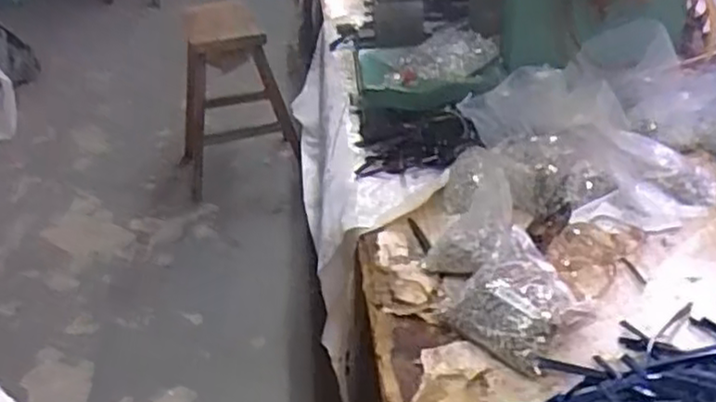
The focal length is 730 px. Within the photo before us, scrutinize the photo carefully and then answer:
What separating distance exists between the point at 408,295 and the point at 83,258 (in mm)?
1714

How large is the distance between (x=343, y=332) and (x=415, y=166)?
0.239 metres

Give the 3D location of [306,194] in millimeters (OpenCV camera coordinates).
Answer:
(-98, -11, 1389)

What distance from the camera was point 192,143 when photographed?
2.461m

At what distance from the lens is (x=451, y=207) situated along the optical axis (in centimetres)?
79.7

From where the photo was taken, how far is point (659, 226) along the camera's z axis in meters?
0.741

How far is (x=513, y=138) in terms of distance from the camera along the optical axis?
2.604 ft

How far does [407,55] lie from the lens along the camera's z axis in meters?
1.017

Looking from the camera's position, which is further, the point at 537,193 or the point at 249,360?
the point at 249,360

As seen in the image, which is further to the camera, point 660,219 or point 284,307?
point 284,307

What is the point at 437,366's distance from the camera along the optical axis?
59.3 cm

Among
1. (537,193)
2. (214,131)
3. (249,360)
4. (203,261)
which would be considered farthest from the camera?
(214,131)

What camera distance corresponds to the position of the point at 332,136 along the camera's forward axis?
102.2 cm

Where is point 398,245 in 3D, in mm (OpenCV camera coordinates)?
(42, 46, 751)

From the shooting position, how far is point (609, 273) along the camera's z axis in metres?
0.684

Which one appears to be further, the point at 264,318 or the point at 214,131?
the point at 214,131

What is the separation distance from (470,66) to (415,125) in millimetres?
136

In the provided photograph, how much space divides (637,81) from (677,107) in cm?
9.2

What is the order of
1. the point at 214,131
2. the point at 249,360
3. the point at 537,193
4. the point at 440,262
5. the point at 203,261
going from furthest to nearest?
the point at 214,131 → the point at 203,261 → the point at 249,360 → the point at 537,193 → the point at 440,262

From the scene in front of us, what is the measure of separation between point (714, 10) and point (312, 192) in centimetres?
73.2

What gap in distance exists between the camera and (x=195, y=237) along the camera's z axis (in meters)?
2.162

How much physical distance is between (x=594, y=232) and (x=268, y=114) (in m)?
1.958

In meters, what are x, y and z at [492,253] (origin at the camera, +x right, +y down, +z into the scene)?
(0.118, 0.046, 0.637)
